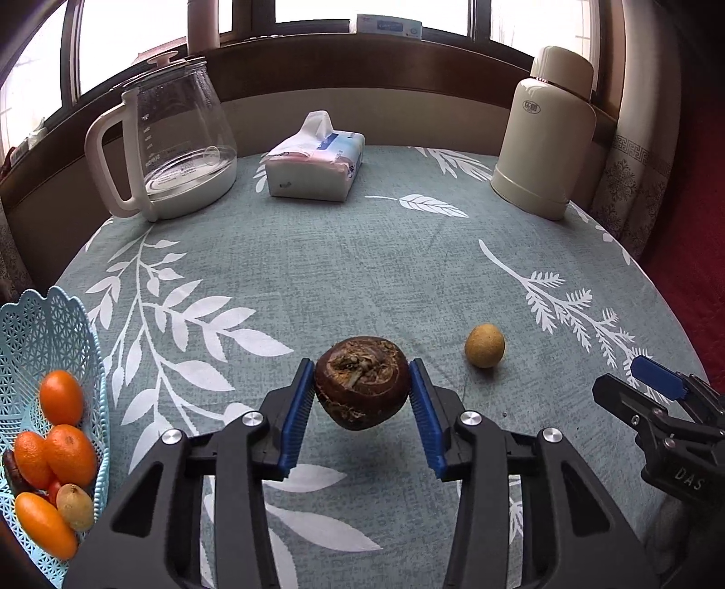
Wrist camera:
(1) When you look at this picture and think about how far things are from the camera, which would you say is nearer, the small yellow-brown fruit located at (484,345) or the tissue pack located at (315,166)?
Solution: That would be the small yellow-brown fruit.
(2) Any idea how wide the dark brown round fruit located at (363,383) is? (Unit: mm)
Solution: My estimate is 39 mm.
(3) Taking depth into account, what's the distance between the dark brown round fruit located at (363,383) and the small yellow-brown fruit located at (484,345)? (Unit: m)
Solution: I'd say 0.085 m.
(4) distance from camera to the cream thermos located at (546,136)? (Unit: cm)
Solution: That's 24.3 cm.
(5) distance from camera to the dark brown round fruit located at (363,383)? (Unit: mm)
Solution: Close to 102 mm.
